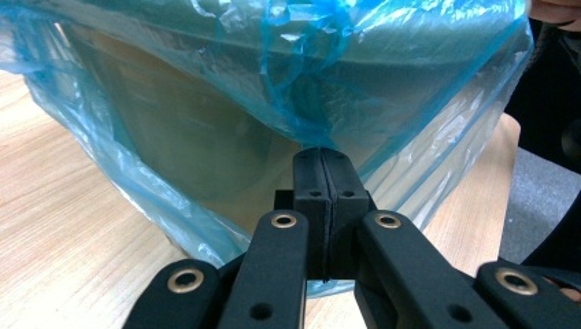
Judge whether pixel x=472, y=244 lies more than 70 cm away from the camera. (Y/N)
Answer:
N.
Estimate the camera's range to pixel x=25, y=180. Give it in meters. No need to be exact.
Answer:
Around 0.24 m.
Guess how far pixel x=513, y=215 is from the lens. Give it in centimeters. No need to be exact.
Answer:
Approximately 120 cm.
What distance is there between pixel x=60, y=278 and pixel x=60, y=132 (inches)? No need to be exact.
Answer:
My estimate is 6 in.
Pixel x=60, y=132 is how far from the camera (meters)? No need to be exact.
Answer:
Somewhere near 0.28 m.
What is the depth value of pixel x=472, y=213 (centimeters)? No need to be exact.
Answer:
The camera is 30 cm from pixel x=472, y=213.
